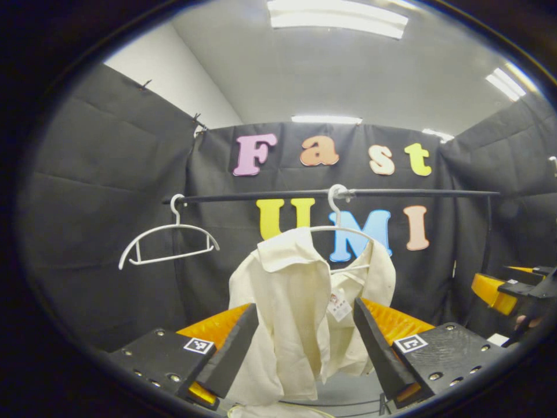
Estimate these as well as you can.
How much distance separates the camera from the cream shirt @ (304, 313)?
28.6 centimetres

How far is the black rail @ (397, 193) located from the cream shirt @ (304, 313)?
34.7 centimetres

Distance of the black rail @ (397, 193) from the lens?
35.0 centimetres

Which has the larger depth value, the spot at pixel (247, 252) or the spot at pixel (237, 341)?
the spot at pixel (247, 252)

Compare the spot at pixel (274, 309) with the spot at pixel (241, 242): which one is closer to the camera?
the spot at pixel (274, 309)

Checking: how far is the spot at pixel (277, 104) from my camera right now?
236.9 centimetres

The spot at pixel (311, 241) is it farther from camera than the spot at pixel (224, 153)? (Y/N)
N

